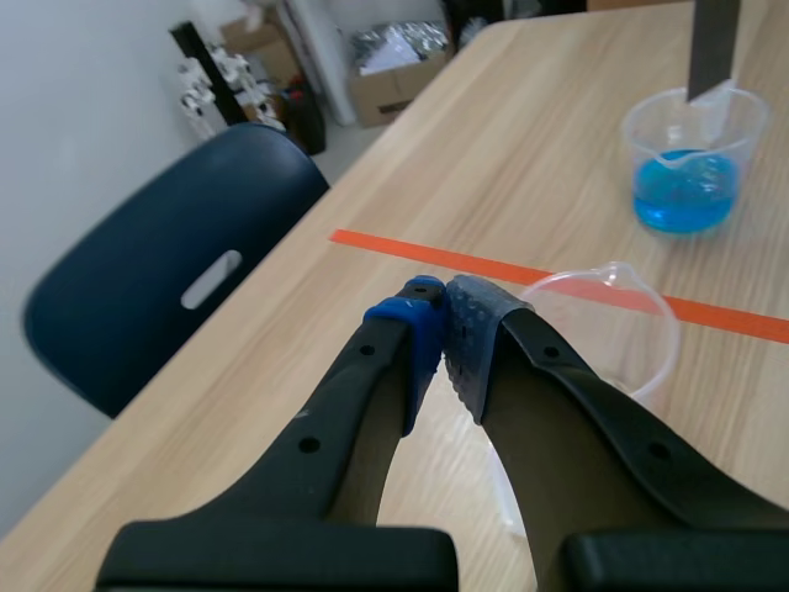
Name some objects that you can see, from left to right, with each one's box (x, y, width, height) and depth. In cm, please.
1. dark blue chair: [23, 123, 305, 295], 57.8 cm
2. cardboard box: [221, 9, 82, 80], 232.2 cm
3. orange tape strip: [330, 229, 459, 115], 33.7 cm
4. cardboard box: [349, 54, 99, 73], 232.3 cm
5. clear plastic beaker: [488, 261, 193, 274], 35.5 cm
6. clear plastic beaker: [623, 85, 146, 148], 33.9 cm

